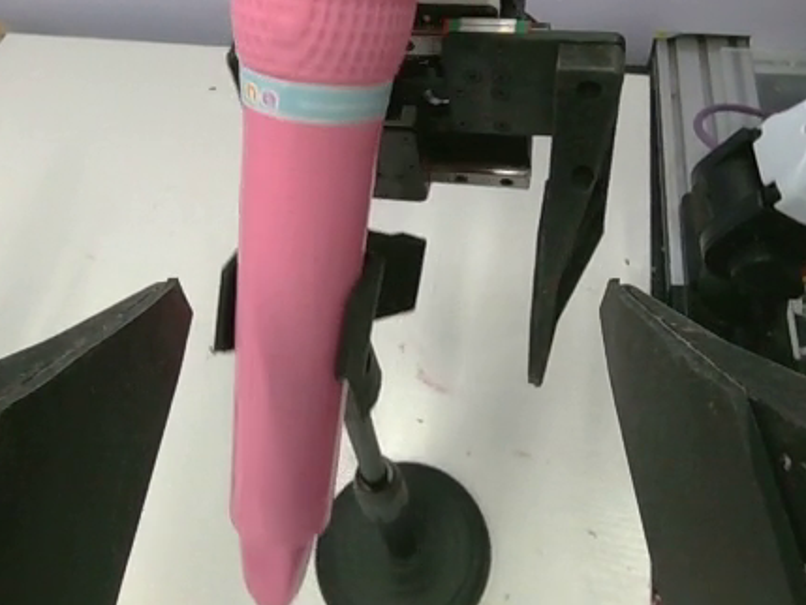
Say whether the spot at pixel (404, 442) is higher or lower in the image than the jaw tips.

Lower.

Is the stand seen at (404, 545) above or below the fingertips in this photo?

Below.

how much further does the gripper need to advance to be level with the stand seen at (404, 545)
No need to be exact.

Roughly 2 inches.

